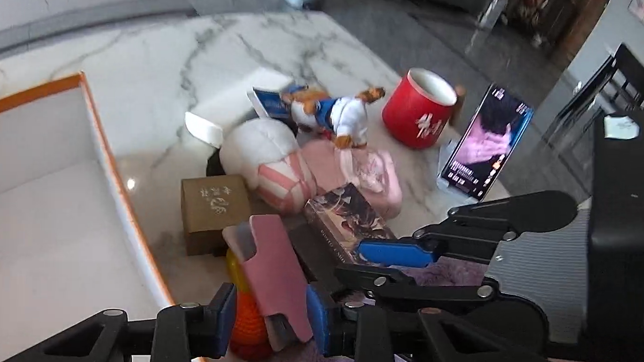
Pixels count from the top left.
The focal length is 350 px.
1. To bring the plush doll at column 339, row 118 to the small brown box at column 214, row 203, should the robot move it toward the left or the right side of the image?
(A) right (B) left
B
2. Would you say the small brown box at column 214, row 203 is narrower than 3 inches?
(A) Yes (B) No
A
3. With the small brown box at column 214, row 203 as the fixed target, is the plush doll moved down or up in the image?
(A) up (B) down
B
